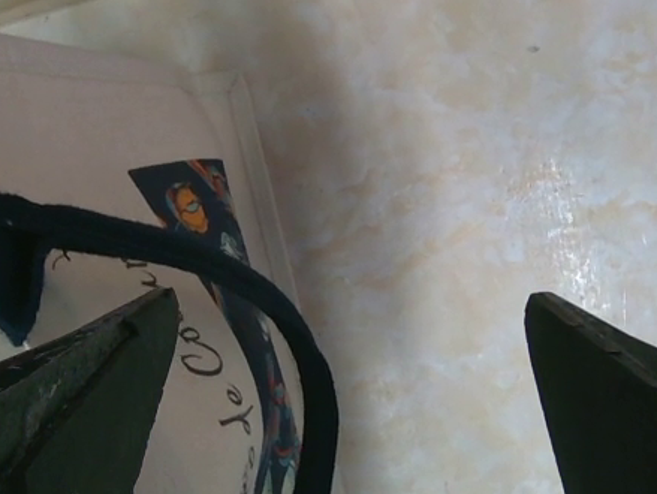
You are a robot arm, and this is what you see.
> Distance from the point at (472, 427) to the point at (449, 132) (inches)?
Roughly 7.4 in
> Tell me which of the point at (449, 132) and the point at (228, 370) is more distant from the lens.
The point at (449, 132)
> Estimate how far from the lens the point at (482, 325) is. Answer in inches.
Roughly 14.3 in
> Could you estimate how far the point at (202, 382) is from the camera (inches)?
Roughly 7.9 in
> At what distance from the camera does the point at (451, 127) appear (inches)?
Roughly 13.7 in
> I need to know: is the point at (472, 427) over 21 in from the camera? Return a boolean.
False
> Not the pixel distance, the real one: how far is the point at (276, 241) from the point at (202, 382) (inches)?
Roughly 7.3 in
> What distance is the point at (276, 241) from the camera at (inches)?
Roughly 14.9 in
